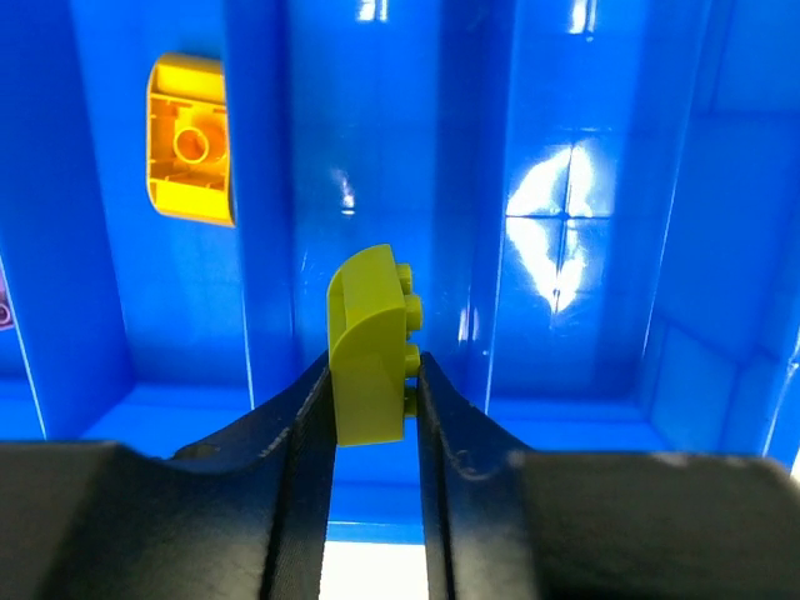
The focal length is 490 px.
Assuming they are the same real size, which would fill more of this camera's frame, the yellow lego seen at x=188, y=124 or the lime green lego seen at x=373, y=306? The lime green lego.
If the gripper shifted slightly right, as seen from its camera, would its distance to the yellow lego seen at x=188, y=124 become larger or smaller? Larger.
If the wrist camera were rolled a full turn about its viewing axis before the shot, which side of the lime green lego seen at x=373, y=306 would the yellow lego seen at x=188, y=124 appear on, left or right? Left.
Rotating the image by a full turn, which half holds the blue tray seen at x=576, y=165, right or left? Right.
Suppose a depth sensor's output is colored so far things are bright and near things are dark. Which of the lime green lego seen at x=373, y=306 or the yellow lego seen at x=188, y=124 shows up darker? The lime green lego.
